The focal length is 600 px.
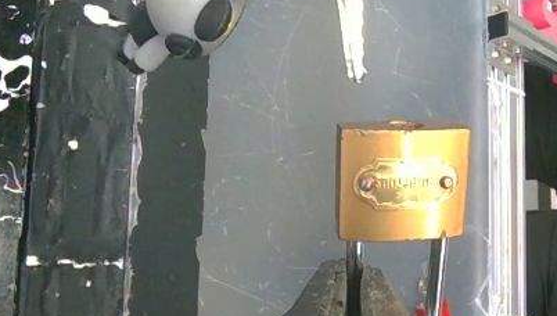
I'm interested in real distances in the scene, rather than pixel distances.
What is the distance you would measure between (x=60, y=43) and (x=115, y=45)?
37mm

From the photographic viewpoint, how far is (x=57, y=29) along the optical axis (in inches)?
16.19

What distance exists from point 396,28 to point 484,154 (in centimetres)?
19.9

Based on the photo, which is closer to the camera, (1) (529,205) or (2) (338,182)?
(2) (338,182)

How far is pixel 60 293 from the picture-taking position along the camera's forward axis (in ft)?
1.279

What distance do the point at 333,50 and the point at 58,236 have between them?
0.958ft

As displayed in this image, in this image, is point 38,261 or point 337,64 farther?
point 337,64

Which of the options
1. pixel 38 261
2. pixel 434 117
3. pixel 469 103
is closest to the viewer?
pixel 38 261

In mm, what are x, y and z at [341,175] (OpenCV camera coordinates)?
(14, 4, 130)

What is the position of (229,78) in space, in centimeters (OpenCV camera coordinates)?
(-3.6, -6.2, 48.6)

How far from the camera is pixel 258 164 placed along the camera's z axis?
493 mm

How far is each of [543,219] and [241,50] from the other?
68.0 cm

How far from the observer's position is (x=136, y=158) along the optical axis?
431 mm

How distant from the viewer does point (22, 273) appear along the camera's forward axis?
14.88 inches

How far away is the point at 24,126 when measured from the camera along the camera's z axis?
39.1cm

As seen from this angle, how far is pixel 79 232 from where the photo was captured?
40.2cm

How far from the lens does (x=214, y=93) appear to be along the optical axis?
18.74 inches

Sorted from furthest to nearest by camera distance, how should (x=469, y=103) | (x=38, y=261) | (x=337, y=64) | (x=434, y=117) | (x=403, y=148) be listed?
(x=469, y=103)
(x=434, y=117)
(x=337, y=64)
(x=38, y=261)
(x=403, y=148)

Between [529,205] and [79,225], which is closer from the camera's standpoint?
[79,225]

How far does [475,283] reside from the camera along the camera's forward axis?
2.182ft

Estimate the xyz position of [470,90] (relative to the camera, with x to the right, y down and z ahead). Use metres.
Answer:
(0.229, -0.080, 0.696)

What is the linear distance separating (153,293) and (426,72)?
38.2 cm

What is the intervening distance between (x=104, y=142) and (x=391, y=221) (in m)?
0.322
